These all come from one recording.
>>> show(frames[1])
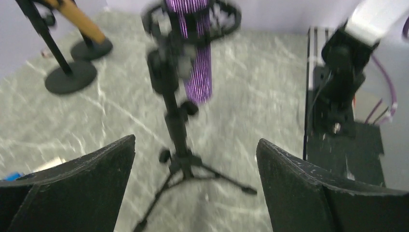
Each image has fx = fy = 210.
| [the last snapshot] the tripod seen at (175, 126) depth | 21.0 cm. |
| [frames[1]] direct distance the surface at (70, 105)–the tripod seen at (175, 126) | 35.0 cm. |
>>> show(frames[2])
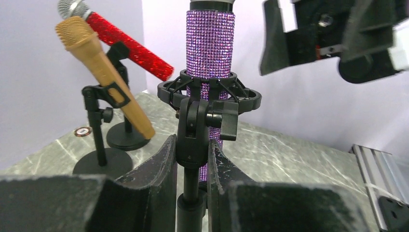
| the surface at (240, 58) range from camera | 61.2 cm. |
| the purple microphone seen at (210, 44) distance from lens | 17.0 cm. |
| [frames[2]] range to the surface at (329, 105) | 57.5 cm. |
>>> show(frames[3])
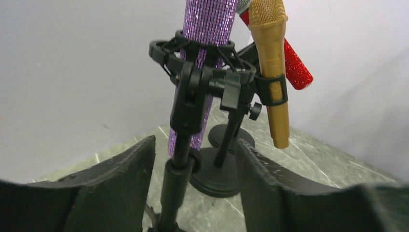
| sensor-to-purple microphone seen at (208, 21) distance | 16.2 cm. |
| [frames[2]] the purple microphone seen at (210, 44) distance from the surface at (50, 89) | 46.7 cm. |
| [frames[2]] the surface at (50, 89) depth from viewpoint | 47.2 cm. |
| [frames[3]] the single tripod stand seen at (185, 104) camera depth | 11.7 cm. |
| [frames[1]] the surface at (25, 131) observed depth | 40.3 cm. |
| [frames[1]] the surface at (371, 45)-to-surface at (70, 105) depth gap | 14.3 cm. |
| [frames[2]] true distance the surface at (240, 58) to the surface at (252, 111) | 17.3 cm. |
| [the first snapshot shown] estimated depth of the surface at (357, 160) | 33.6 cm. |
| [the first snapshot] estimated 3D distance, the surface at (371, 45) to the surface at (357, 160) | 18.0 cm. |
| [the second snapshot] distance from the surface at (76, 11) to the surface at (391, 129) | 76.9 cm. |
